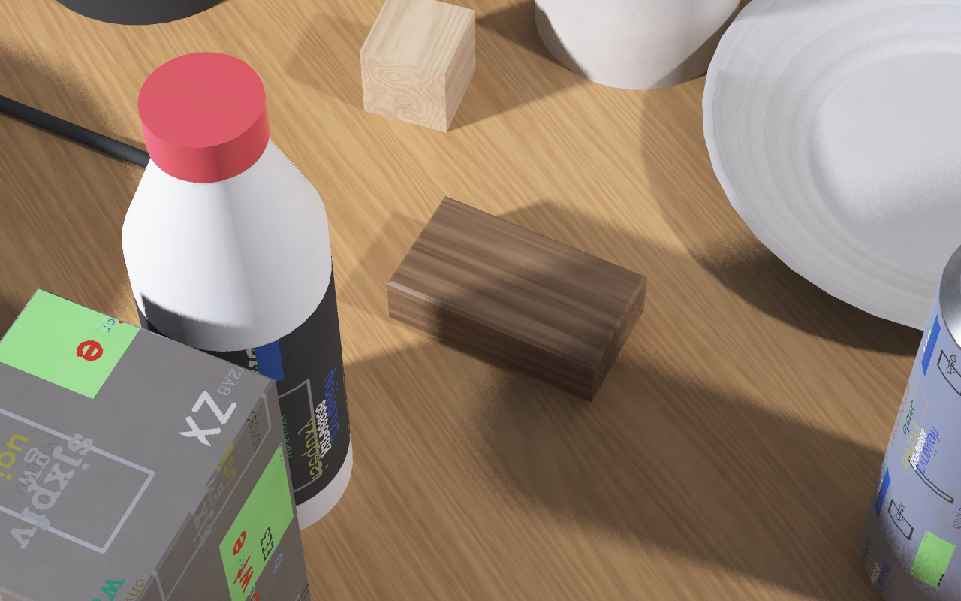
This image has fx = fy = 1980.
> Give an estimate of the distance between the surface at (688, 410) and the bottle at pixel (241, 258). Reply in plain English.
Measured point to point, the surface at (688, 410) and the bottle at pixel (241, 258) are 7.2 in apart.
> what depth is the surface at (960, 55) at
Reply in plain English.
The camera is separated from the surface at (960, 55) by 27.3 in.
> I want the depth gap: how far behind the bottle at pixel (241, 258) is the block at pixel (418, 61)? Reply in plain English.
The extra depth of the block at pixel (418, 61) over the bottle at pixel (241, 258) is 6.8 in.
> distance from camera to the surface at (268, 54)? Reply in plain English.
The camera is separated from the surface at (268, 54) by 27.6 in.
